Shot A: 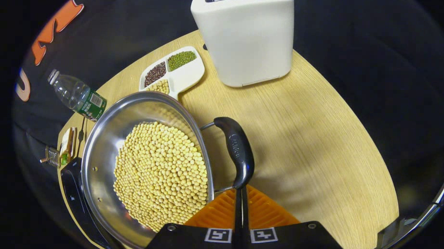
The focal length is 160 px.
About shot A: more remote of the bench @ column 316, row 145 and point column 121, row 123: point column 121, row 123
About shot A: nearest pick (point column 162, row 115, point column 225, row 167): point column 225, row 167
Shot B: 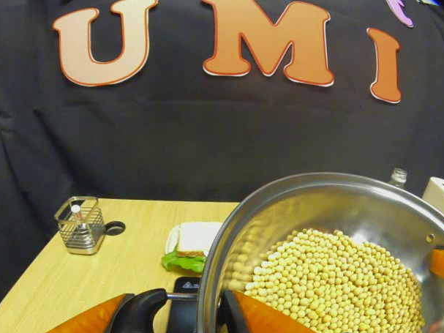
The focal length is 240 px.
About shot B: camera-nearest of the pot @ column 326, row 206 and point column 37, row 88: pot @ column 326, row 206
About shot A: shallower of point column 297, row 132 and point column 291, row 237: point column 291, row 237
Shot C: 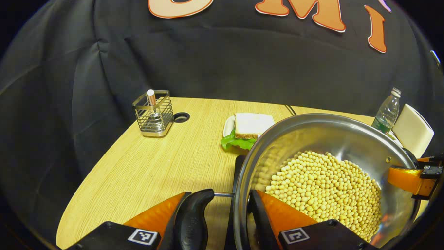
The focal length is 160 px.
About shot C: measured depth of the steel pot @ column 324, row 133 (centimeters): 19.8
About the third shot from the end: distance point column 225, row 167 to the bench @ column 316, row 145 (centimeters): 12.2
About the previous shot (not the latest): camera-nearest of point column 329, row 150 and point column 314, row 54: point column 314, row 54
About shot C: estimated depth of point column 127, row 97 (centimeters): 54.5
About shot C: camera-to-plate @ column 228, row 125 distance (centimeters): 38.5
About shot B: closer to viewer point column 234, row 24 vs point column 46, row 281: point column 46, row 281
